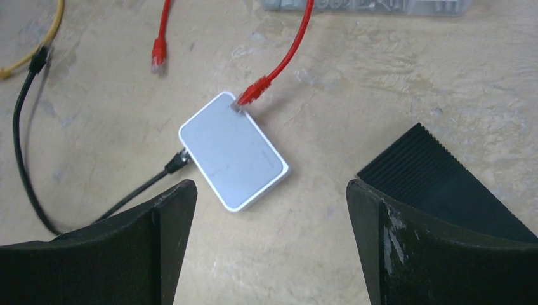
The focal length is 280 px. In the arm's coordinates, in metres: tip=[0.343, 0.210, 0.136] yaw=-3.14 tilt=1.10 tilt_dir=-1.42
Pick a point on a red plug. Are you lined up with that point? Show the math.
Red plug: pixel (159, 44)
Going straight down, the gripper lands at: (306, 216)
Offset right in the image ≈ -0.160 m
Offset up in the image ≈ 0.194 m
Image right, in the arm's axes = (cos(yaw), sin(yaw)) = (cos(-3.14), sin(-3.14)) = (-1.000, -0.002)
Image up, in the arm's axes = (-sin(yaw), cos(yaw)) = (0.002, -1.000)
Move = offset right * image right + offset up * image up = -0.160 * (-1.000, -0.002) + 0.194 * (0.002, -1.000) = (0.160, -0.194) m
Goal = tip + move = (0.343, 0.210) + (0.160, -0.194) = (0.503, 0.016) m
Distance to move = sqrt(0.160^2 + (-0.194)^2) = 0.251 m
Lined up (within 0.02 m)? 0.251 >= 0.02, so no
